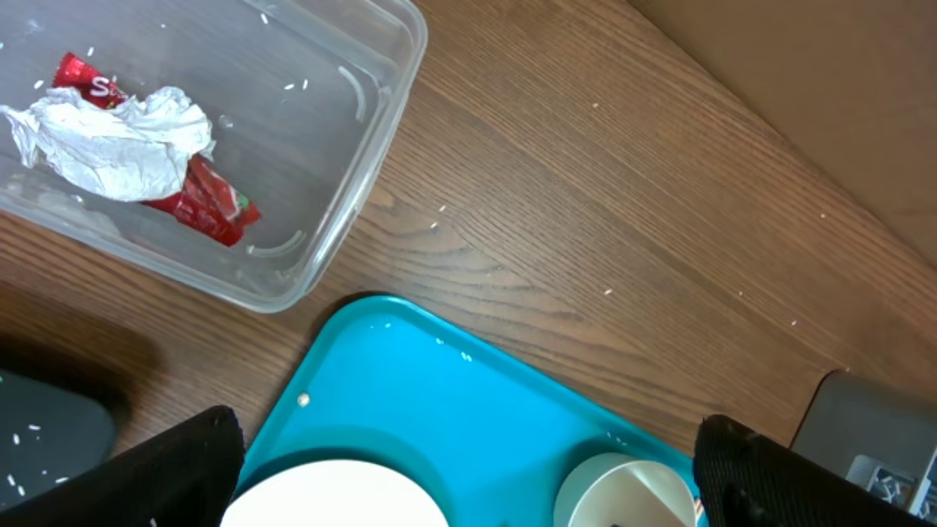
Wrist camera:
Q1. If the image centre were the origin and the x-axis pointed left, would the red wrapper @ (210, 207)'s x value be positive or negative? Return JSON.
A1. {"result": "positive"}

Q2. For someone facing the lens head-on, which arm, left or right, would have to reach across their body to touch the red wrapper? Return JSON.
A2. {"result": "left"}

